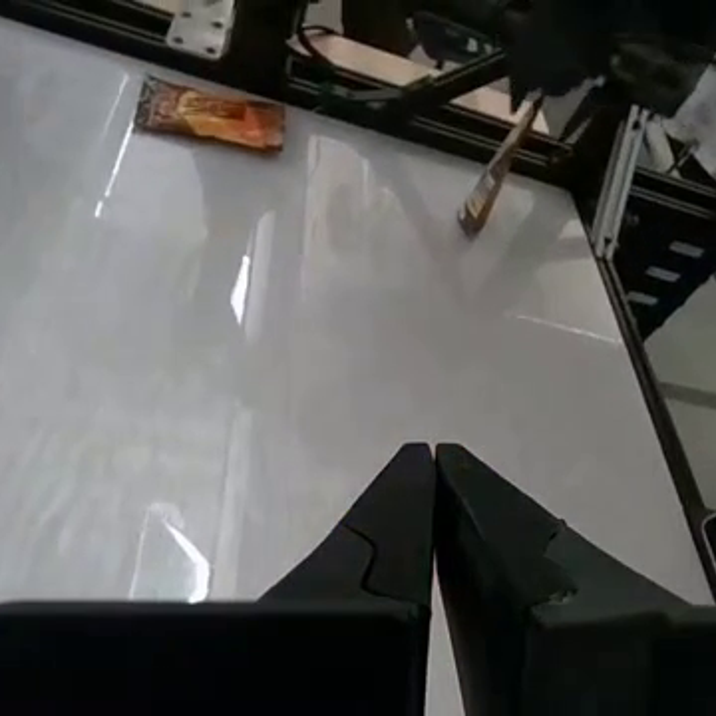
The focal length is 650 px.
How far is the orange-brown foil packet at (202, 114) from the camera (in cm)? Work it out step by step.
True span ≈ 12.3 cm
Edges: (140, 101), (284, 132)
Apparent span = sqrt((284 - 140)^2 + (132 - 101)^2) = 147 px
Depth = focal length * true span / apparent span = 650 * 12.3 / 147 = 54.4 cm
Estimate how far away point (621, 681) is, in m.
0.04
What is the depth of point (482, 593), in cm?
7.3
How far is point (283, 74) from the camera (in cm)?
60.8
